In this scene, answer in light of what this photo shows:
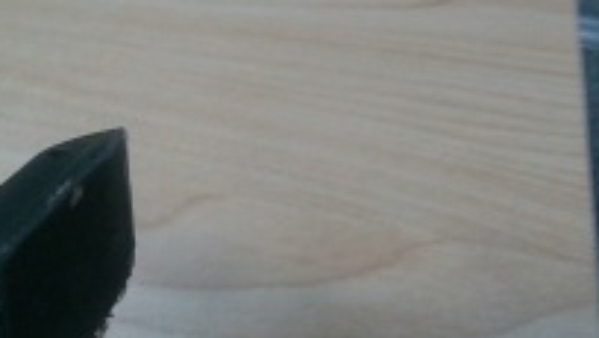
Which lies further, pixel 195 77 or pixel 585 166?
pixel 195 77

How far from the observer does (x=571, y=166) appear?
0.165 m

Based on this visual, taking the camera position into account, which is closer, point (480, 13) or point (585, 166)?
point (585, 166)

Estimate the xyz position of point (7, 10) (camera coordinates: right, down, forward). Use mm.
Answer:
(-95, -52, 209)

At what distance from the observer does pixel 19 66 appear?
0.190m

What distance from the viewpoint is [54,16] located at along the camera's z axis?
20.6cm

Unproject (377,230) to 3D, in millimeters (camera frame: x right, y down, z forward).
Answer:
(19, 14, 152)

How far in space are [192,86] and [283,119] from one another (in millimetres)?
29

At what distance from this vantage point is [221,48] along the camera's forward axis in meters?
0.196

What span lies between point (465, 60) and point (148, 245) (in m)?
0.109

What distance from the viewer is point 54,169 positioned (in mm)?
82

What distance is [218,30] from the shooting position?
0.201 meters

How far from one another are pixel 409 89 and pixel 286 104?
36 mm

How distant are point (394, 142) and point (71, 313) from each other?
109mm

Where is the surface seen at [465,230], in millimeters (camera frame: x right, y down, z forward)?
(40, 15, 152)

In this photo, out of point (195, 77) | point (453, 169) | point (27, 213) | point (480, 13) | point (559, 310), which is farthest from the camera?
point (480, 13)

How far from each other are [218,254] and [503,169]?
76mm

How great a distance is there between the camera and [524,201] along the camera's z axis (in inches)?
6.20

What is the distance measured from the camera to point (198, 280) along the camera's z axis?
0.143m

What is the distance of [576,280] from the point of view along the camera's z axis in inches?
5.61

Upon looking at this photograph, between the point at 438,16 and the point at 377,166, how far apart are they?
2.77 inches

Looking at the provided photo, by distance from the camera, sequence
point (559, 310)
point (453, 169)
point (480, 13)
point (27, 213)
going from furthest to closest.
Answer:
point (480, 13), point (453, 169), point (559, 310), point (27, 213)

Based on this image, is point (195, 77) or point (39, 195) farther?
point (195, 77)
